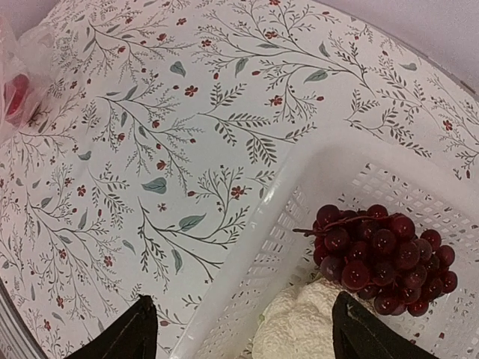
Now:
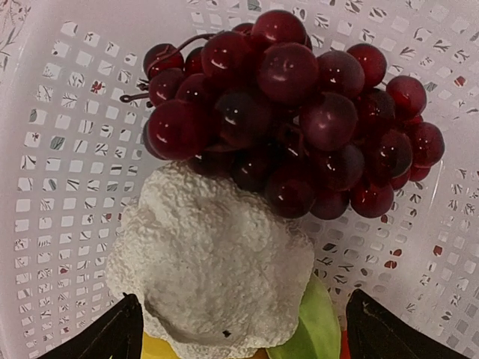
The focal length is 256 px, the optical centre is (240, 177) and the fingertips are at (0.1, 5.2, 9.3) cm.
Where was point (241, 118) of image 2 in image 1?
[385, 274]
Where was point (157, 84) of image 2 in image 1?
[333, 237]
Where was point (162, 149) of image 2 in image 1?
[350, 284]
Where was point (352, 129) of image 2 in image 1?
[423, 282]
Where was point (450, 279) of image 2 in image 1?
[447, 352]
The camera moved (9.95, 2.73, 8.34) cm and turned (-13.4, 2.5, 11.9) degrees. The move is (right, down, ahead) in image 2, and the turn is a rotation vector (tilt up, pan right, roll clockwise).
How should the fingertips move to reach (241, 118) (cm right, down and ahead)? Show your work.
Match in image 1: (385, 274)
Lens distortion: too large to triangulate
Estimated depth: about 7.5 cm
Right of the camera = (x - centre x) * depth / focal length = (241 - 240) * 7.5 / 256 = 0.0 cm
Down from the camera = (y - centre y) * depth / focal length = (118 - 177) * 7.5 / 256 = -1.7 cm
From the fingertips = (right, down, depth) - fingertips = (0.0, -1.7, 7.5) - (0.1, 5.2, 9.3) = (-0.1, -6.9, -1.8) cm
Is that point where the fingertips would close? no
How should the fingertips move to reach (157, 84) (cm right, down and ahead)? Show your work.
Match in image 1: (333, 237)
Lens distortion: too large to triangulate
Estimated depth: about 9.9 cm
Right of the camera: about -3.5 cm
Down from the camera: about -4.0 cm
From the fingertips = (right, down, depth) - fingertips = (-3.5, -4.0, 9.9) - (0.1, 5.2, 9.3) = (-3.6, -9.2, 0.6) cm
Is that point where the fingertips would close? no
